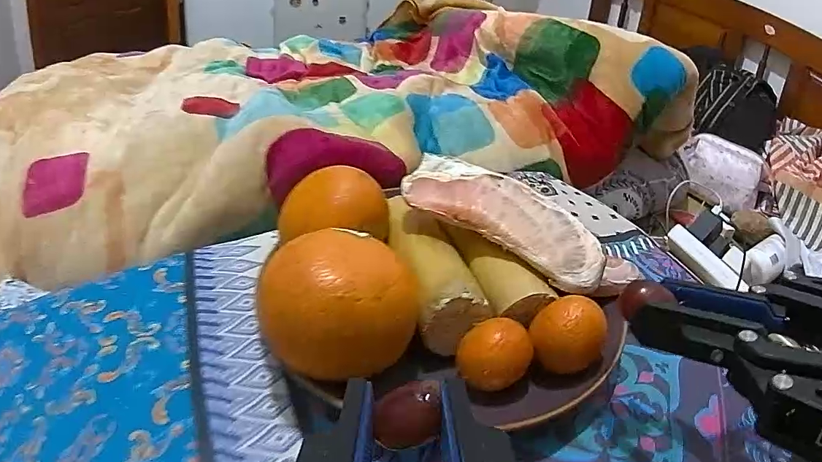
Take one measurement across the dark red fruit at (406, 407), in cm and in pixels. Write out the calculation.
Actual span ≈ 2.0 cm
Opposite edges: (405, 381), (408, 447)
Span in pixels = √((408 − 405)² + (447 − 381)²) = 66 px
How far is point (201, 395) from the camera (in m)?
0.189
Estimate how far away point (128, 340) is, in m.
0.210
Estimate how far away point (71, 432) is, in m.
0.161
